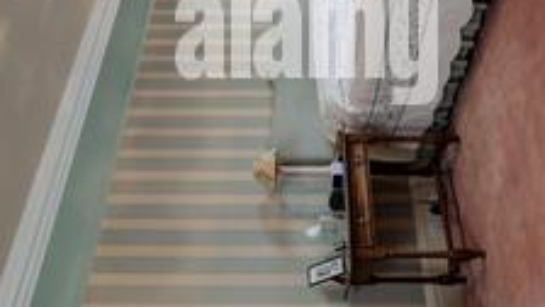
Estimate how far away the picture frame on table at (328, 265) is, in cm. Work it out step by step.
Edges: (306, 268), (346, 268)
Actual size ≈ 18.6 cm
Size in pixels = 346 - 306 = 40 px
Focal length ≈ 660 px
Distance from the camera = focal length · actual size / size in pixels = 660 · 18.6 / 40 = 306.9 cm
